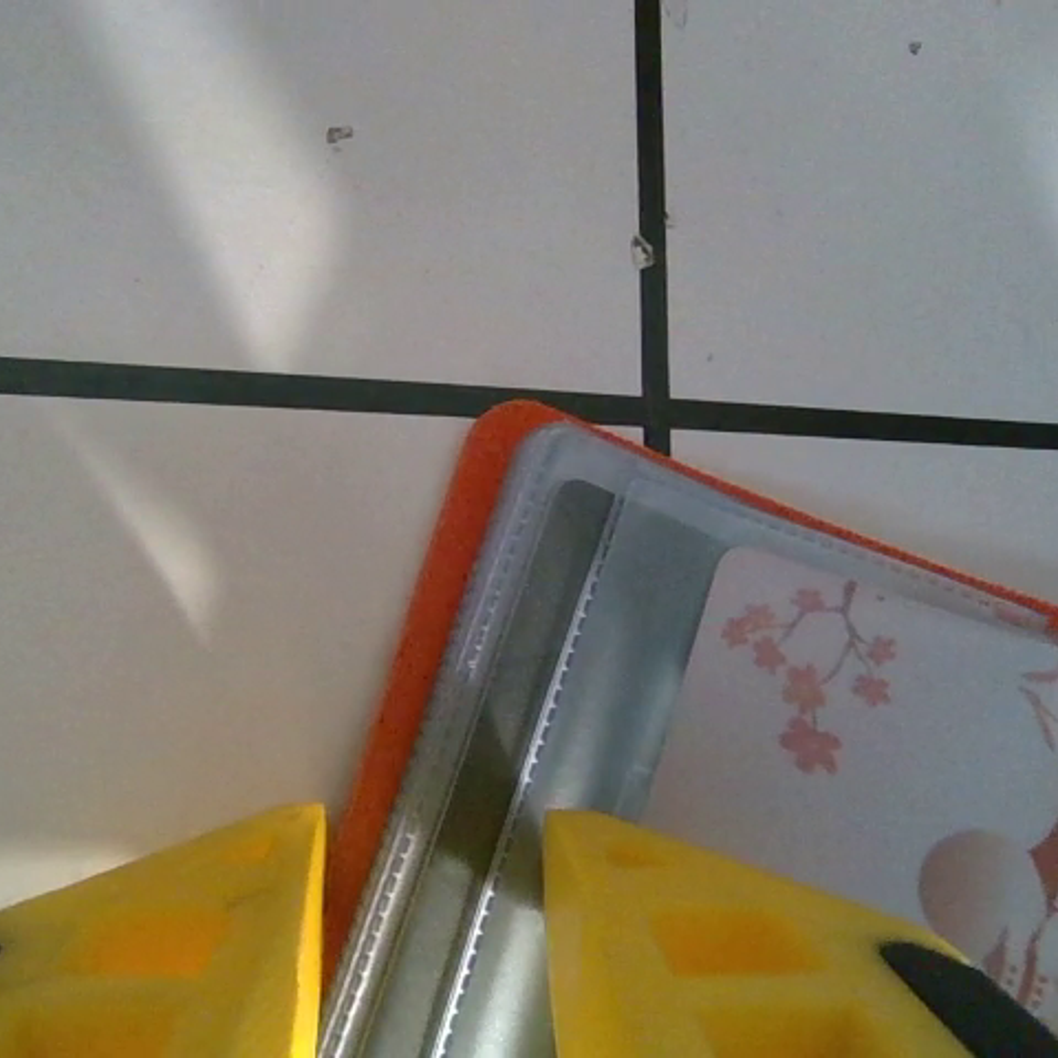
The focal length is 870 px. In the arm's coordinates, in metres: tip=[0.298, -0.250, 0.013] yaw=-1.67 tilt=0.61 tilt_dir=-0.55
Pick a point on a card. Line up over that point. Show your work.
Card: at (900, 754)
Spot straight below the gripper: (418, 839)
Offset right in the picture: about 0.064 m
Offset up in the picture: about 0.007 m
Picture right, in the arm's axes = (cos(yaw), sin(yaw)) = (cos(-1.67), sin(-1.67)) = (-0.099, -0.995)
Picture up, in the arm's axes = (-sin(yaw), cos(yaw)) = (0.995, -0.099)
Move = offset right * picture right + offset up * picture up = 0.064 * (-0.099, -0.995) + 0.007 * (0.995, -0.099) = (0.001, -0.064) m
Goal = tip + move = (0.298, -0.250) + (0.001, -0.064) = (0.299, -0.314) m
Length of the move = sqrt(0.001^2 + (-0.064)^2) = 0.064 m
Lined up to begin with (within 0.02 m)? 0.064 >= 0.02, so no
